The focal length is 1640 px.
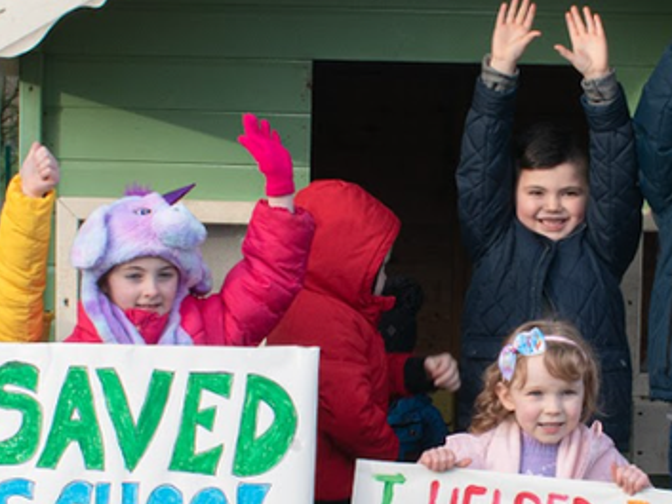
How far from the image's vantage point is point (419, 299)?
5382 millimetres

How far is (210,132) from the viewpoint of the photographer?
570 cm

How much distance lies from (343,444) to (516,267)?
30.7 inches

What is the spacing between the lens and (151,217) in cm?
419

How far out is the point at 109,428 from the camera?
13.6 feet

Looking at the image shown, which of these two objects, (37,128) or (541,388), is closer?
(541,388)

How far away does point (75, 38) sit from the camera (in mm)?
5684

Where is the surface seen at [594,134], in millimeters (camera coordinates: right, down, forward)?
(765, -349, 4832)

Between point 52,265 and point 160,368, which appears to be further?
point 52,265

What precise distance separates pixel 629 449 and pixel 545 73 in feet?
8.03

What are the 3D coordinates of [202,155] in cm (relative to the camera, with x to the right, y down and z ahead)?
(-46, -33, 570)

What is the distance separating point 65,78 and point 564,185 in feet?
5.99

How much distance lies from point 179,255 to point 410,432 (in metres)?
1.29

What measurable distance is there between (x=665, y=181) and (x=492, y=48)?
0.71 m

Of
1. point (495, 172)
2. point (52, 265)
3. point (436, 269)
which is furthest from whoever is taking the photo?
point (436, 269)

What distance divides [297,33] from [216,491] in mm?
2103

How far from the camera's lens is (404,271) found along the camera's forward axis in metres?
7.92

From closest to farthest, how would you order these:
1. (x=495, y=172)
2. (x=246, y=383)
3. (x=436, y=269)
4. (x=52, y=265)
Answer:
(x=246, y=383) < (x=495, y=172) < (x=52, y=265) < (x=436, y=269)

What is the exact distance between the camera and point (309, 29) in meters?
5.71

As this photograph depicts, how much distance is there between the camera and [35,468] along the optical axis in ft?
13.6

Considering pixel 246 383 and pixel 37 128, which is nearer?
pixel 246 383

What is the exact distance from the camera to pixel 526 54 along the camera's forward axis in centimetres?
575

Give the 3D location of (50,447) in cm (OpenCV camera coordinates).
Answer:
(-72, 49, 415)
